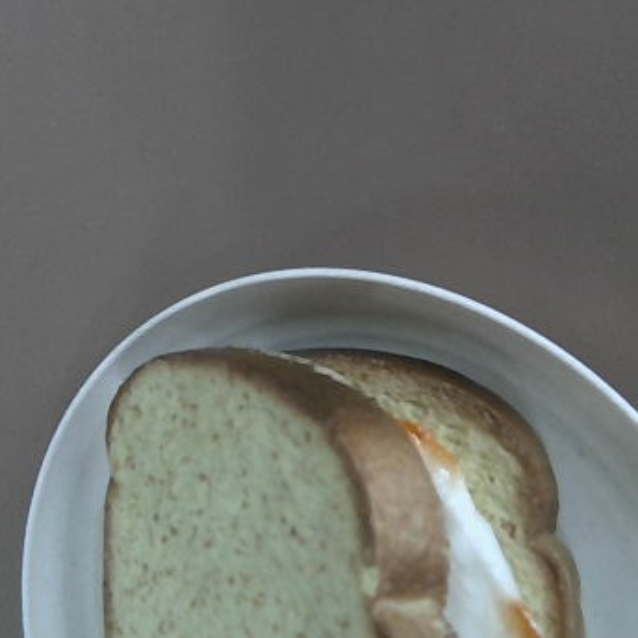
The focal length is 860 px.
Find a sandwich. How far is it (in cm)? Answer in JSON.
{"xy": [332, 548], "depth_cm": 14.9}
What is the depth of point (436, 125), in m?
0.218
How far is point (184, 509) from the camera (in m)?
0.180
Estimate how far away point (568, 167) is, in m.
0.204
